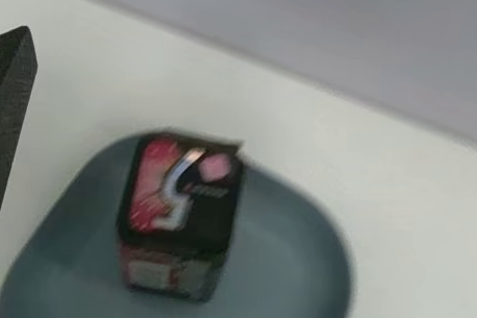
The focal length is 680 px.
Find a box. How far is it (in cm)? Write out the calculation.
Location: (187, 170)
Edges: (121, 202), (233, 225)
Apparent size = sqrt((233 - 121)**2 + (225 - 202)**2) = 114 px
Actual size ~ 4.2 cm
Depth = focal length * actual size / apparent size = 680 * 4.2 / 114 = 25.1 cm
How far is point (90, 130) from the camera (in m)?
0.36
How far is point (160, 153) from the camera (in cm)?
25.6
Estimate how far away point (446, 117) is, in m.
0.36
